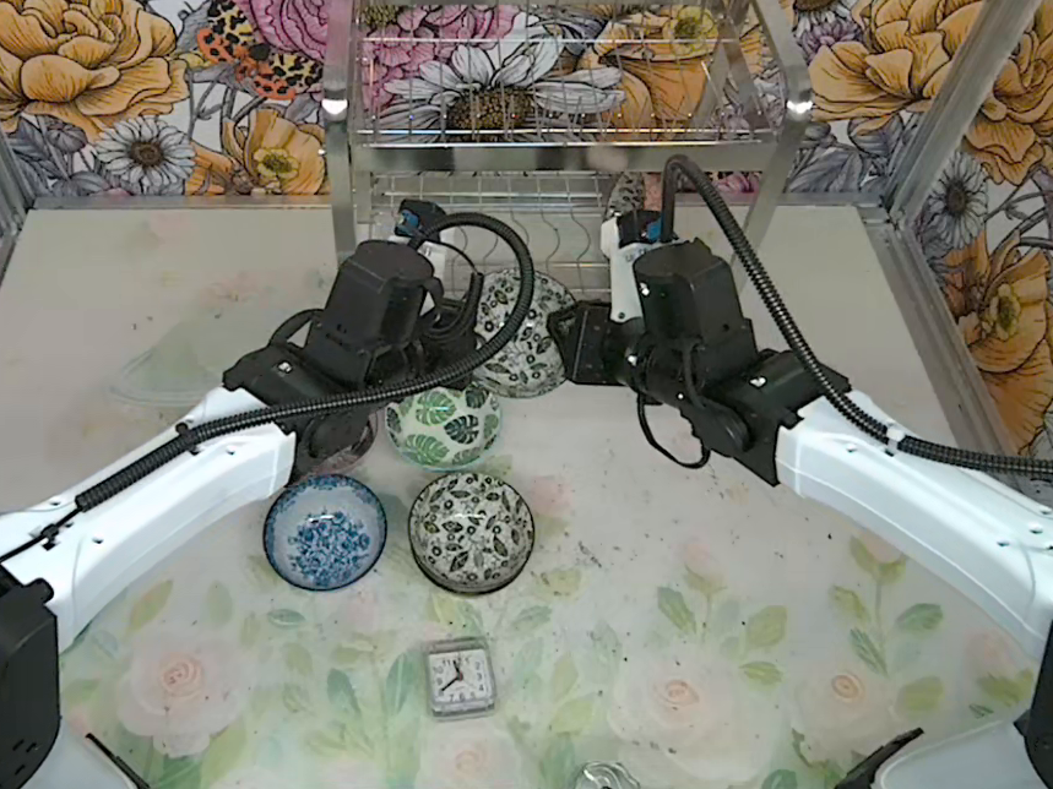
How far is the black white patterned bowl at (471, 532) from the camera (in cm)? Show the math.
Opposite edges: (471, 471), (471, 594)
Real size ≈ 11.4 cm
Size in pixels = 594 - 471 = 123 px
Focal length ≈ 930 px
Distance from the camera = focal length · real size / size in pixels = 930 · 11.4 / 123 = 86.2 cm
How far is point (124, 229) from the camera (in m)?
1.205
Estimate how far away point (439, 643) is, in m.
0.870
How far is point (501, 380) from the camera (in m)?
0.844
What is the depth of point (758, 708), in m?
0.833
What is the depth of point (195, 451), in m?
0.533
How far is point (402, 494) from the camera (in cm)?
96.1
